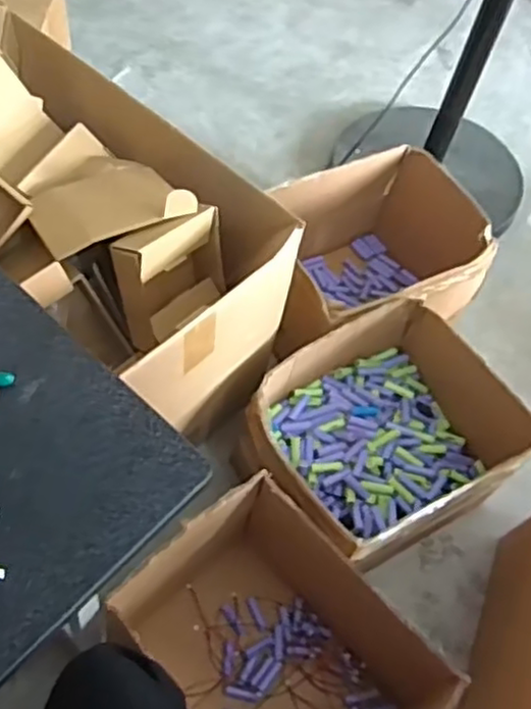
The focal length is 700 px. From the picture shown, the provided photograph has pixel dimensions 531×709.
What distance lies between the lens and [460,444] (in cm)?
126.3

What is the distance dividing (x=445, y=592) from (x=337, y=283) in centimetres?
63.9

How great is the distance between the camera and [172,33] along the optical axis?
1.99 m

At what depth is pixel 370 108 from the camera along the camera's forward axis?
1842 mm

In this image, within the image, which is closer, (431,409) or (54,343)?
(54,343)

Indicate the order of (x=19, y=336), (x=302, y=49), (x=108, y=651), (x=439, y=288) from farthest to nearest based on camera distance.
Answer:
(x=302, y=49) > (x=439, y=288) > (x=108, y=651) > (x=19, y=336)

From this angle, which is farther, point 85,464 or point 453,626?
point 453,626

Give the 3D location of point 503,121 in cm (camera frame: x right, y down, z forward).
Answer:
(59.7, -59.9, 189.4)

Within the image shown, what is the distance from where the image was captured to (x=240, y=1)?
212.0 cm

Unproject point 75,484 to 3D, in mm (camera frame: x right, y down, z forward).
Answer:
(-119, 80, 423)

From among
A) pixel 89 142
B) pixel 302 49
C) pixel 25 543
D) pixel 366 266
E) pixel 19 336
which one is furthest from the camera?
pixel 302 49

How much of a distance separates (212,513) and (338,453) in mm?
319

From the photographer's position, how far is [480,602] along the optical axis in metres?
1.22

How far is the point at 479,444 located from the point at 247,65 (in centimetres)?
127.2

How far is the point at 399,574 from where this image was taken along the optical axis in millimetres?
1197

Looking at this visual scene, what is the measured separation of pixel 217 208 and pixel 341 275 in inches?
23.43

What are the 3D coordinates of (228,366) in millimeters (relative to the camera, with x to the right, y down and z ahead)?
(-59, 17, 1012)

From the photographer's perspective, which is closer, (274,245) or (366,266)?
(274,245)

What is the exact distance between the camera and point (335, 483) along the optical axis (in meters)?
1.18

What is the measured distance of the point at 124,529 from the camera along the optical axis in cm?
41.4

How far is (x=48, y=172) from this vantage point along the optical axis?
1.04 meters

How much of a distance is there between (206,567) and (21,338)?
2.450 feet

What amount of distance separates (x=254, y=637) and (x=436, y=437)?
1.491 feet
